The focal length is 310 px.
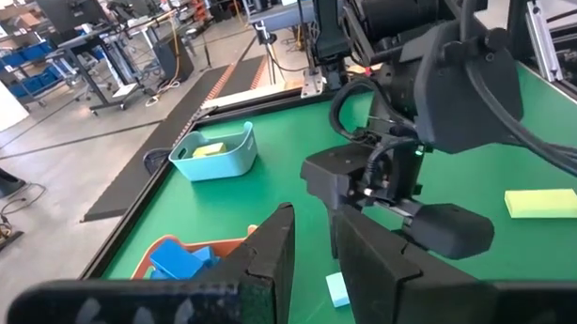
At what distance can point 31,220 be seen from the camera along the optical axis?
2.448m

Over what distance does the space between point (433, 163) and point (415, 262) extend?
0.411 meters

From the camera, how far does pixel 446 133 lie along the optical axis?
176 millimetres

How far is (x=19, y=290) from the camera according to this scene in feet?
5.939

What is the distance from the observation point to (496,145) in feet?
1.407

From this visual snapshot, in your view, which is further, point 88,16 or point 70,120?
point 70,120

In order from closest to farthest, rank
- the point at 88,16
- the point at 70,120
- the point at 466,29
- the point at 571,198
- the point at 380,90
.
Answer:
the point at 466,29 < the point at 380,90 < the point at 571,198 < the point at 88,16 < the point at 70,120

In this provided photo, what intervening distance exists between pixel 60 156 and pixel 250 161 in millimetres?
3769

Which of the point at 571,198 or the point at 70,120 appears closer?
the point at 571,198

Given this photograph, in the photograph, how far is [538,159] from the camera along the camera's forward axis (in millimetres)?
387

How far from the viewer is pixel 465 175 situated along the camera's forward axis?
400mm

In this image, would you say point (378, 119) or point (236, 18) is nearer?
point (378, 119)

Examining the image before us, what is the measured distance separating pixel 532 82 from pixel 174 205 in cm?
66.2

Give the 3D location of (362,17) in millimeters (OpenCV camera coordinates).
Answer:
(60, -118, 248)

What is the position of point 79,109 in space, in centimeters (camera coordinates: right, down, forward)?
(-326.4, -82.1, 470.8)

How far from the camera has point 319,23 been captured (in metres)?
0.554

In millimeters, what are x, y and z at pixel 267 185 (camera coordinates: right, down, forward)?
(-35, 39, 509)

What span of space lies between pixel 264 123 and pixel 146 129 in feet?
9.843

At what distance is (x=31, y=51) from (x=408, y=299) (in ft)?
18.816

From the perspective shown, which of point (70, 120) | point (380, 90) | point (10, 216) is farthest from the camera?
point (70, 120)

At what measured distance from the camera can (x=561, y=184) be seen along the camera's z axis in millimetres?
348

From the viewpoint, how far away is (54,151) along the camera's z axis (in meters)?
3.578

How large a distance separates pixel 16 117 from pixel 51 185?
2771 millimetres
